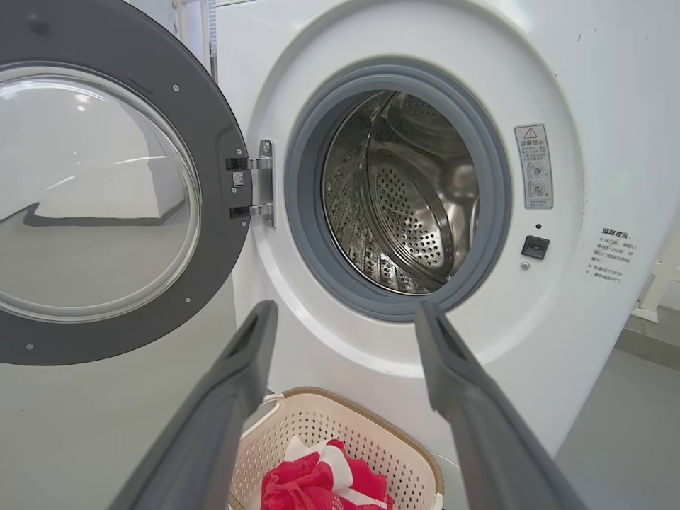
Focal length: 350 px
Input: Guess how far the point at column 569, row 378 is from the lens.
1. 36 cm
2. 22 cm
3. 8 cm
4. 14 cm
Output: 1.
Input: What distance is the point at column 367, row 324 from the camera at?
1. 52 cm
2. 23 cm
3. 35 cm
Output: 1.
Input: From the viewpoint of this shot, is the point at column 405, row 440 under 100 cm away?
1. Yes
2. No
Output: 1.
Input: Say which is nearer to the lens: the point at column 369, row 427 or the point at column 61, row 406.
1. the point at column 61, row 406
2. the point at column 369, row 427
Output: 2.
Input: What is the Euclidean distance between the point at column 411, row 184 and the point at column 367, row 229?
1. 8 cm
2. 14 cm
Output: 2.
